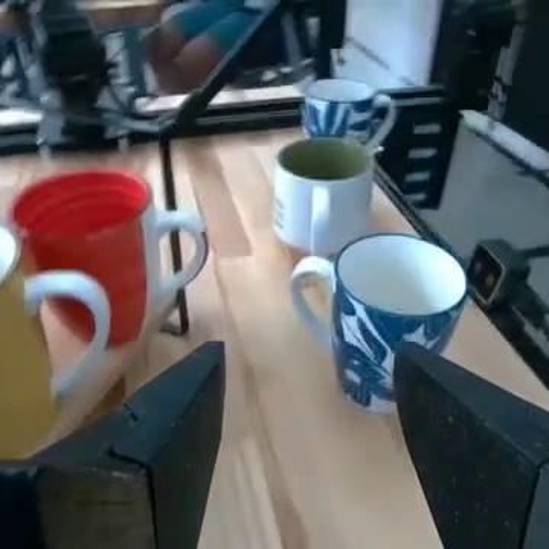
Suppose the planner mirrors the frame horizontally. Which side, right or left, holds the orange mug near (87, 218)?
right

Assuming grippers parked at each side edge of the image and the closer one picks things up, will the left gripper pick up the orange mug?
yes

